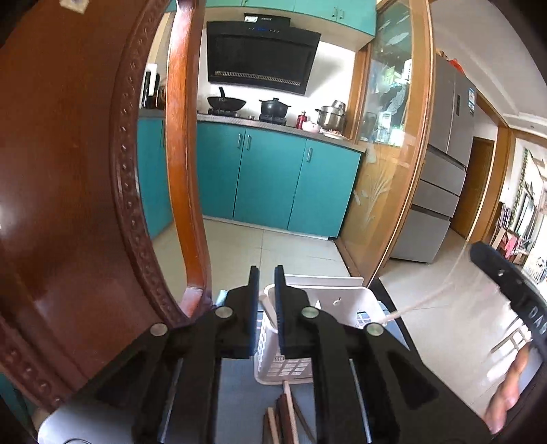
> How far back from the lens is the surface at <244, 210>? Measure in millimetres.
Measured from the camera, the surface at <244, 210> is 1549 mm away.
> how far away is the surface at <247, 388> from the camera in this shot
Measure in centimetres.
The surface at <247, 388> sits 23.4 cm from the camera.
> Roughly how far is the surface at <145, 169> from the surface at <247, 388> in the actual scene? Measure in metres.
Taking depth into account, the surface at <145, 169> and the surface at <247, 388> are 0.991 m apart.
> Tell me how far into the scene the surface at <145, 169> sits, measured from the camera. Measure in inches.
The camera is separated from the surface at <145, 169> by 35.0 in.
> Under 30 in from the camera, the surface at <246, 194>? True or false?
false
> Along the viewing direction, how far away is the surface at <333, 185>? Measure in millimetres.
The surface at <333, 185> appears at a camera distance of 1443 mm.
